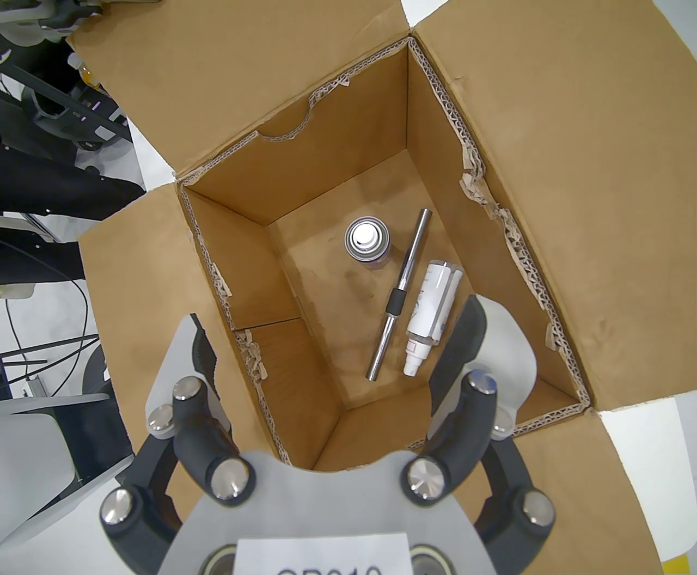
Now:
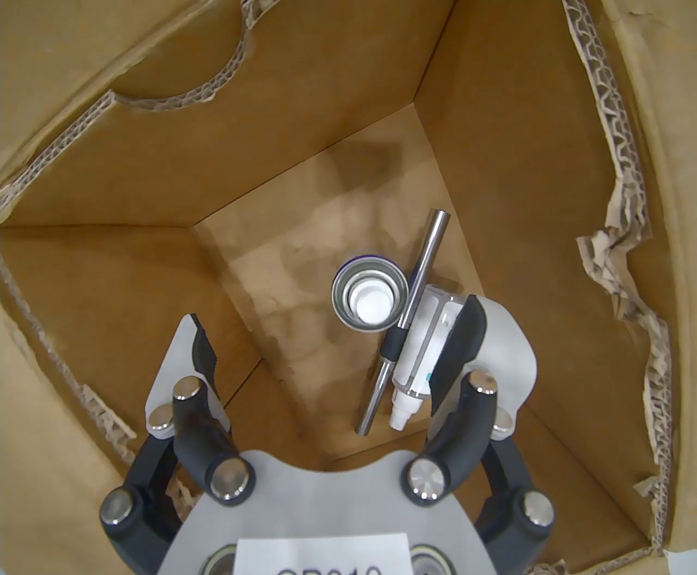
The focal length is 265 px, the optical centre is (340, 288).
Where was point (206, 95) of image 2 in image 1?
[291, 136]
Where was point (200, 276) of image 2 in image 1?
[270, 251]
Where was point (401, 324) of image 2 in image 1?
[401, 287]
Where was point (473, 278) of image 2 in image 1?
[454, 257]
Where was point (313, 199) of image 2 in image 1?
[344, 207]
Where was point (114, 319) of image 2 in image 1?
[228, 242]
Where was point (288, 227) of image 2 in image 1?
[327, 225]
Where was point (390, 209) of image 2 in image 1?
[393, 211]
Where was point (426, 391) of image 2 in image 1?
[415, 330]
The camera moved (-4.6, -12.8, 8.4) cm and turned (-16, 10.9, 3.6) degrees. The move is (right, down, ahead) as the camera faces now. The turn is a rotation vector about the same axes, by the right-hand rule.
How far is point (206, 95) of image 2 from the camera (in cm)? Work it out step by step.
Match in image 1: (291, 136)
Lens distortion: too large to triangulate
Depth: about 10.0 cm
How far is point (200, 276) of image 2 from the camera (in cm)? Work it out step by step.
Match in image 1: (270, 251)
Lens distortion: small
With the camera's turn undone = (270, 251) rotated by (16, -10.9, -3.6) degrees = (198, 171)
Parallax in y = 171 - 276 = -105 px
Pixels from centre = 171 - 288 = -117 px
Depth = (focal length * move down - pixels from centre * move ahead) / parallax = (265 * (-12.8) - (-117) * 8.4) / (-105) = (-3392 - (-982.8)) / (-105) = -2409.2 / (-105) = 22.9 cm
